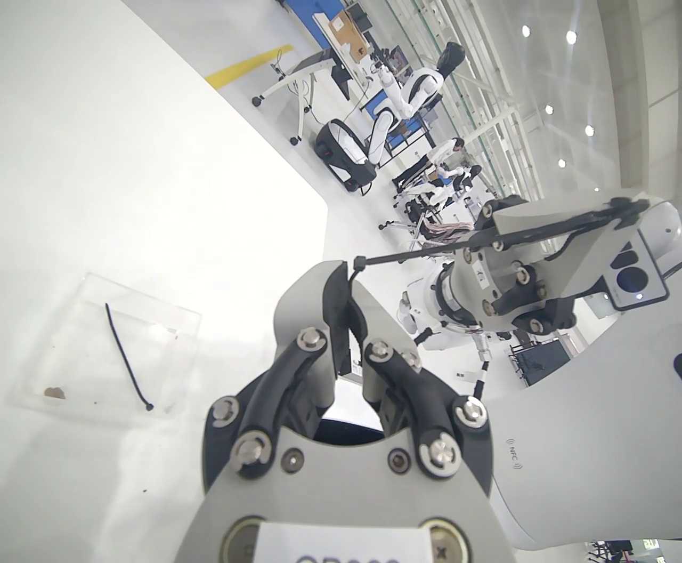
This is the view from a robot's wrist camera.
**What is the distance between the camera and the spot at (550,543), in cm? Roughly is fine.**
28

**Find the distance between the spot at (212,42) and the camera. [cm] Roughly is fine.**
197

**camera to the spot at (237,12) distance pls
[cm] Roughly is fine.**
269

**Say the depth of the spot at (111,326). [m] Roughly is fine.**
0.21

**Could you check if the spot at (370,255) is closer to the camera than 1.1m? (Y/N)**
N

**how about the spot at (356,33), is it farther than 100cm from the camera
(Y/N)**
Y

